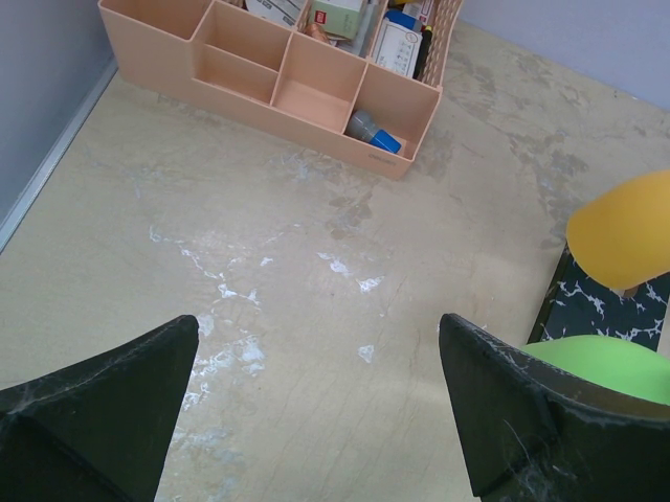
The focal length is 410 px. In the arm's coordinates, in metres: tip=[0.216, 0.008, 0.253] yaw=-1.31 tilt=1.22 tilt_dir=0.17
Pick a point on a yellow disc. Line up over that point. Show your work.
Yellow disc: at (618, 234)
Going straight down, the gripper lands at: (262, 379)
Gap right in the picture ≈ 0.255 m
Gap up in the picture ≈ 0.099 m
Picture right, in the arm's axes = (cos(yaw), sin(yaw)) = (cos(-1.31), sin(-1.31)) = (0.258, -0.966)
Picture up, in the arm's axes = (-sin(yaw), cos(yaw)) = (0.966, 0.258)
Move = gap right × picture right + gap up × picture up = 0.255 × (0.258, -0.966) + 0.099 × (0.966, 0.258) = (0.161, -0.221) m
New position = tip + move = (0.216, 0.008) + (0.161, -0.221) = (0.377, -0.213) m
Length of the move = √(0.161² + (-0.221)²) = 0.273 m
Lined up already (within 0.02 m)? 0.273 ≥ 0.02, so no
